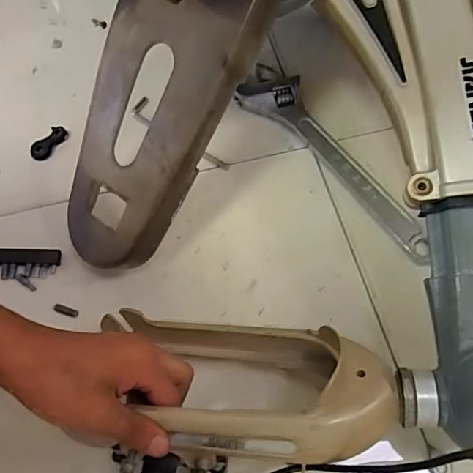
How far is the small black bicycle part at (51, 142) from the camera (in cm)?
53.4
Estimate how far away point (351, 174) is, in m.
0.51
